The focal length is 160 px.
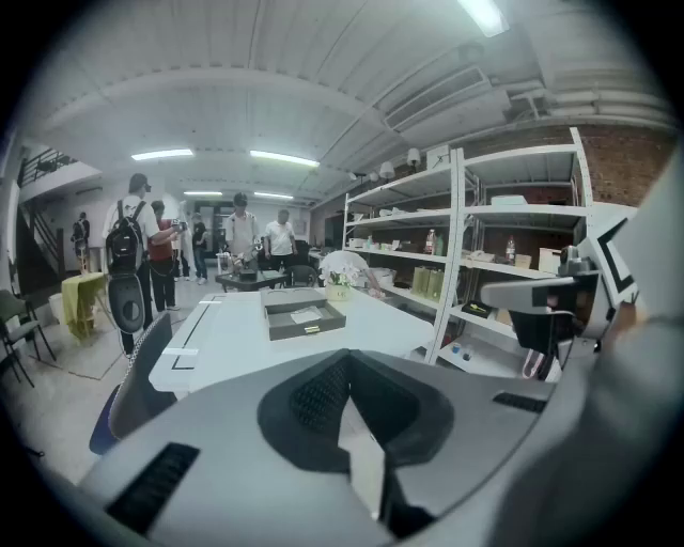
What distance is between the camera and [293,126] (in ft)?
6.501

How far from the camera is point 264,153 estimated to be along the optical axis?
212.4cm

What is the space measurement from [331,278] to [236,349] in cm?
46.4

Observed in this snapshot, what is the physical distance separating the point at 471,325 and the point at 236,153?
4.894 meters

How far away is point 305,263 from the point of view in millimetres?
4448

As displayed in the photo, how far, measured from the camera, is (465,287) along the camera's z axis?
156.9 cm

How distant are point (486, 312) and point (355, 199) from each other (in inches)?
94.46

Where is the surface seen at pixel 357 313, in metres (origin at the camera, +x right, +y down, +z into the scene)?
(0.055, 0.164, 0.634)

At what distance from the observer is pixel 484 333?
1393 millimetres

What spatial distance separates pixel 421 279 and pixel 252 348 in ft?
5.077

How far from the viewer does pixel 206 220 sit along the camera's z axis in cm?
489.9

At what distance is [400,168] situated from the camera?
8.327 feet

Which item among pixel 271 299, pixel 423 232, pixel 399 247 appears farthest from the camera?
pixel 423 232

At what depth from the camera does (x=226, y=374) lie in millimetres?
255

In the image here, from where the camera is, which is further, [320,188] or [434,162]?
[320,188]

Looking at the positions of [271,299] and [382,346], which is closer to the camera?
[382,346]

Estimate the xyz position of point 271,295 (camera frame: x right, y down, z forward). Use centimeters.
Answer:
(-29.0, 9.2, 61.7)
